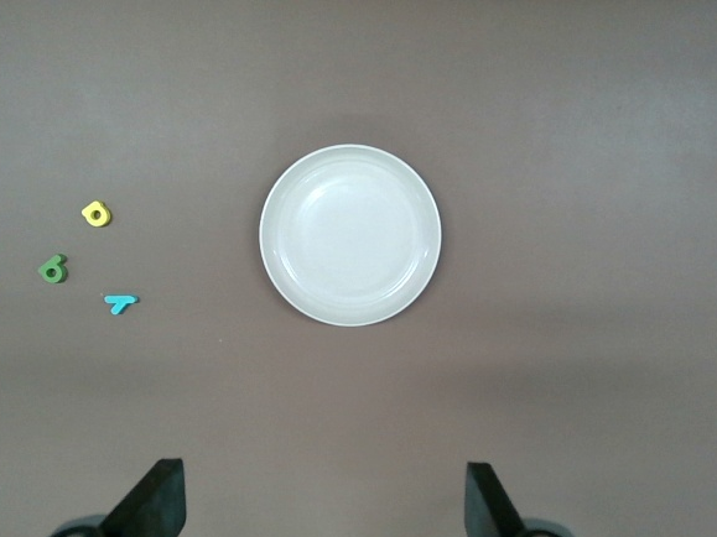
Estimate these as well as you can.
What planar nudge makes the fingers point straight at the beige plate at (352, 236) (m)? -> 0.005 metres right and 0.085 metres up
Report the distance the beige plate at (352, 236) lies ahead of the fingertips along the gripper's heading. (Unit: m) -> approx. 0.392 metres
